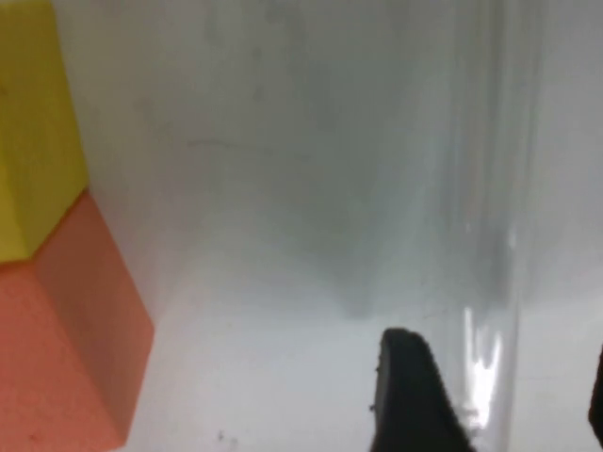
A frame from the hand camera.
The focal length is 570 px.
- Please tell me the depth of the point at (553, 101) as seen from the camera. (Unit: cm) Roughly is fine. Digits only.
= 11
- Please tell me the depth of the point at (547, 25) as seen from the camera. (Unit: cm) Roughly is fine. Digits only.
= 11
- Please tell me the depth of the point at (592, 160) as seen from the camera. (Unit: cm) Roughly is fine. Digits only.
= 12
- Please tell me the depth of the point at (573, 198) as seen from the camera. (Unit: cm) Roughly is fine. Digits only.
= 12
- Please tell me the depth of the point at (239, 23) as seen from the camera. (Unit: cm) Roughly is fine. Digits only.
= 11
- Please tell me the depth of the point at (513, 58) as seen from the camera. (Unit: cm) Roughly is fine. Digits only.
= 11
